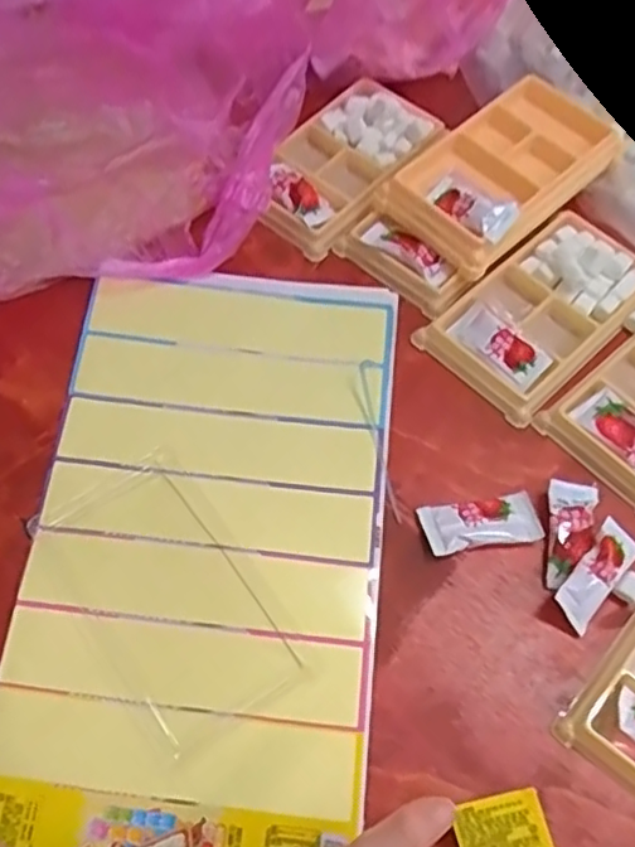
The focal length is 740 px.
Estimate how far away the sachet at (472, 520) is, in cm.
37.6
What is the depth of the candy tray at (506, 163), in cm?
44.7
